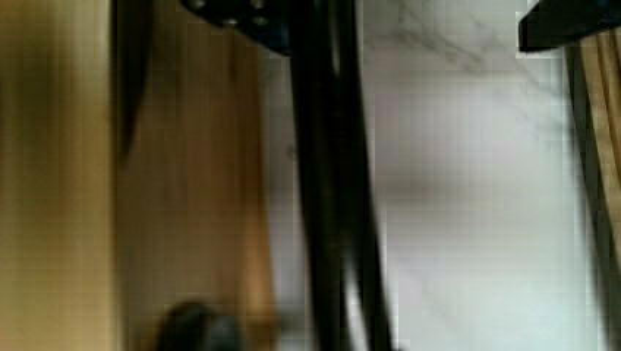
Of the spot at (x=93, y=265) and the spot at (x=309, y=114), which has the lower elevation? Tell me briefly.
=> It's the spot at (x=309, y=114).
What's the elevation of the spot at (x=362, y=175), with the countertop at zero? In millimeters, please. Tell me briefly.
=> It's 89 mm up.
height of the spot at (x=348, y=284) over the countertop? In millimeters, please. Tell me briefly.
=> It's 93 mm up.
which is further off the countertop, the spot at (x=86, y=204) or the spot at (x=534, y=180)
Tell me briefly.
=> The spot at (x=86, y=204) is higher.
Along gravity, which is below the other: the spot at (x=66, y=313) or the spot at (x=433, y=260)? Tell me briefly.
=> The spot at (x=433, y=260) is lower.
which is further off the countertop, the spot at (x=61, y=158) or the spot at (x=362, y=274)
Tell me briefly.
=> The spot at (x=61, y=158) is higher.
